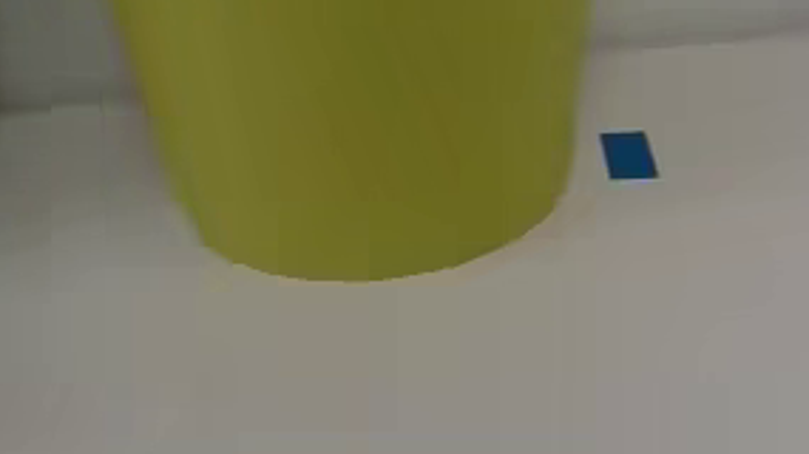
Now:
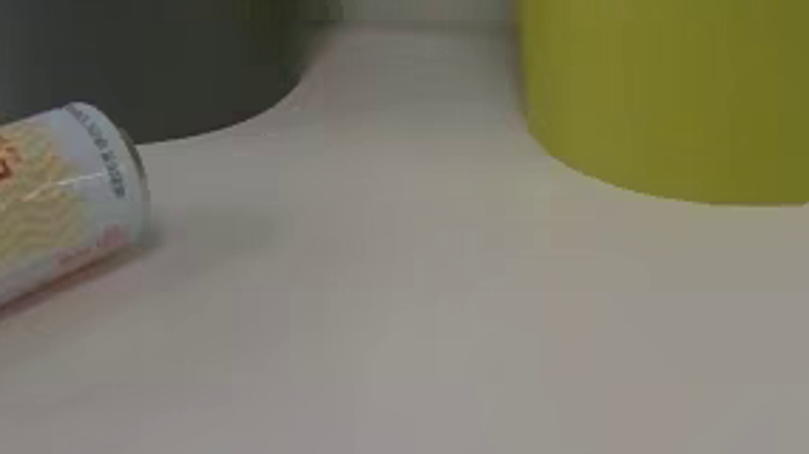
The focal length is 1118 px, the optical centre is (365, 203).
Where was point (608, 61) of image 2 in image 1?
[234, 148]
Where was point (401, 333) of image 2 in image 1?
out of view
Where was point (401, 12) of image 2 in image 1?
[51, 88]
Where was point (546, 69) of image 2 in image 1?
[180, 158]
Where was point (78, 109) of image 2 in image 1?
out of view
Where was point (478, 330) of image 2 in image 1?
out of view
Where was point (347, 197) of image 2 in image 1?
out of view
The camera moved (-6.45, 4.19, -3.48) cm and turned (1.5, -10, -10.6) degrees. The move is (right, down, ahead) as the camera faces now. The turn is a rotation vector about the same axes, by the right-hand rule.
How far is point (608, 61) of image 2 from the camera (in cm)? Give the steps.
Match in image 1: (234, 148)
Lens distortion: small
Without the rotation = (234, 148) rotated by (-1.5, 10, 10.6) degrees = (438, 172)
Parallax in x = 438 − 608 = -170 px
Pixels from centre = 438 − 365 = 73 px
Depth = (focal length × move right − pixels from centre × move ahead) ÷ parallax = (1118 × (-6.45) − 73 × (-3.48)) ÷ (-170) = (-7211.1 − (-254.04)) ÷ (-170) = -6957.06 ÷ (-170) = 40.9 cm
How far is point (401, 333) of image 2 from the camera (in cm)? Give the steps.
Match in image 1: out of view, so can't triangulate
Depth by eye ≈ 34.5 cm
